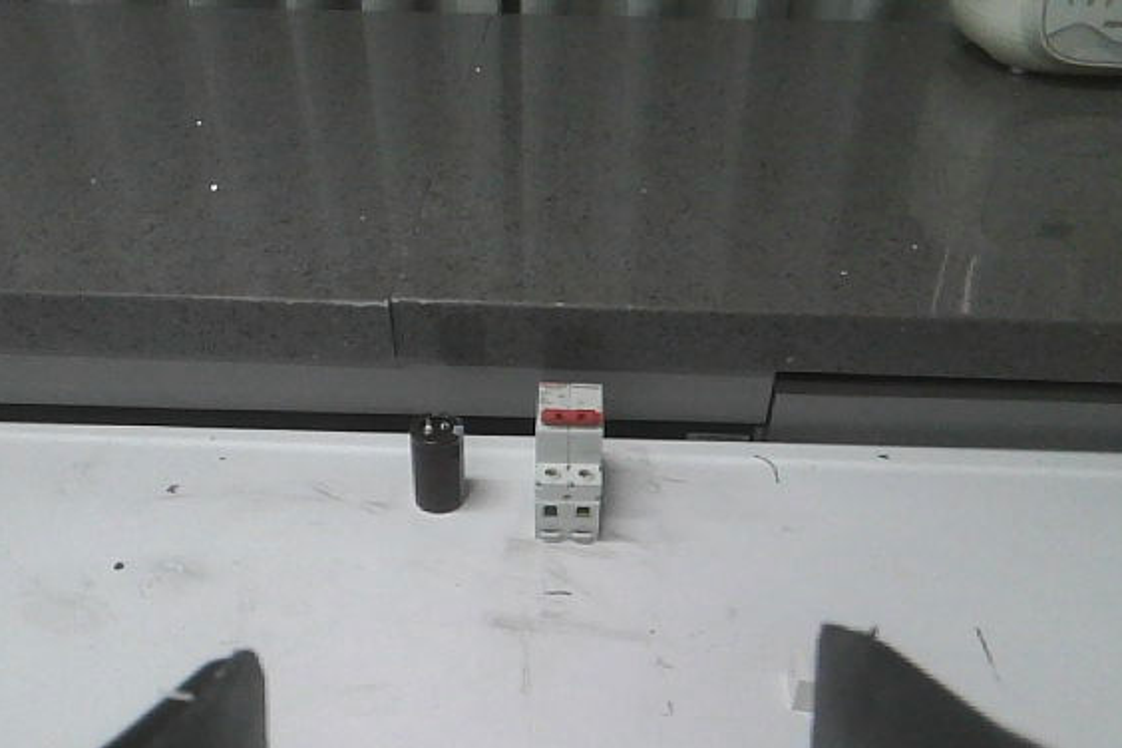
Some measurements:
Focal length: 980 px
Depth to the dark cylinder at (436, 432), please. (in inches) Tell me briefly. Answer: Around 21.0 inches.
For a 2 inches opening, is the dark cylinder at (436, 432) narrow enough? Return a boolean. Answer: True
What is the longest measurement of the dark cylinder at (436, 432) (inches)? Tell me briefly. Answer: Best guess, 2.2 inches.
